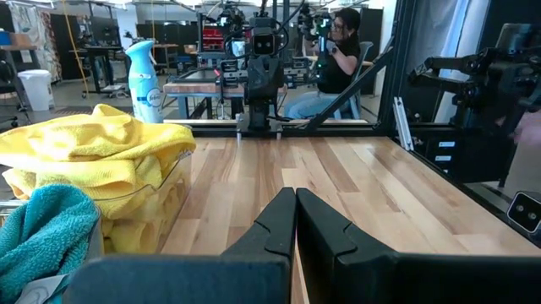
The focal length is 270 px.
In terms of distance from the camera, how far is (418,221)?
1.317ft

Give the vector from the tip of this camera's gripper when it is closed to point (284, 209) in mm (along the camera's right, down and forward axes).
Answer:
(-7, -2, -27)

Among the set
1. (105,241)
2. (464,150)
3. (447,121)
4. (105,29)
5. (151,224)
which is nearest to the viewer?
(105,241)

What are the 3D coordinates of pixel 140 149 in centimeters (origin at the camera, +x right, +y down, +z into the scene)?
(-15.3, -0.6, 31.7)

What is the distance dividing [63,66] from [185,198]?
16.616ft

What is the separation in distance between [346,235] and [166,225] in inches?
14.48

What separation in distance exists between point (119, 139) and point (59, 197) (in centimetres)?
10.5

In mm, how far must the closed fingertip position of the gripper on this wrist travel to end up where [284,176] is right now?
427

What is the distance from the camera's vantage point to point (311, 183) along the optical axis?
19.98 inches

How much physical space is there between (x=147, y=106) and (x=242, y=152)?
0.759ft

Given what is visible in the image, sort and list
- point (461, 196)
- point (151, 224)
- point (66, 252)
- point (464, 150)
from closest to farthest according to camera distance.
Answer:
point (66, 252) < point (151, 224) < point (461, 196) < point (464, 150)

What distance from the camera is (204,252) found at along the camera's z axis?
1.107 feet

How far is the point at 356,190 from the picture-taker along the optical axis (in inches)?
19.11

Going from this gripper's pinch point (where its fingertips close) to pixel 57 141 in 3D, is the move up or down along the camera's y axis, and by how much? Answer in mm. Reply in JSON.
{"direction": "up", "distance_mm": 34}

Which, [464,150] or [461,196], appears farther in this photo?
[464,150]

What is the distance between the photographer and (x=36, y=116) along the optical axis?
11.623 feet

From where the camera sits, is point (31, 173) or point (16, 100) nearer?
point (31, 173)

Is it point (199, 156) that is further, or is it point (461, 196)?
point (199, 156)

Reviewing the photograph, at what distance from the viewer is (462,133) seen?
30.00 inches

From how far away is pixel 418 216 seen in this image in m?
0.413

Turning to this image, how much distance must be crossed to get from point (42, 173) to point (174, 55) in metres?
4.564

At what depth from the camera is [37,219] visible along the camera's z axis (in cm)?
20.8

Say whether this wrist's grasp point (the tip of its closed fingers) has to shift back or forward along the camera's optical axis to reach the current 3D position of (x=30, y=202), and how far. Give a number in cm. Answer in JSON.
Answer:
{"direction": "forward", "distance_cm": 10.2}

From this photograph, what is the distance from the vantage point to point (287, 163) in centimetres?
59.2

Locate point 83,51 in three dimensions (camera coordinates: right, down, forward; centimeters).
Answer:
(-293.6, -159.4, 419.7)

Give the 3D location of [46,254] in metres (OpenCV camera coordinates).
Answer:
(-0.151, 0.067, 0.181)

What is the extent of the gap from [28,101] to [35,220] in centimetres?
483.4
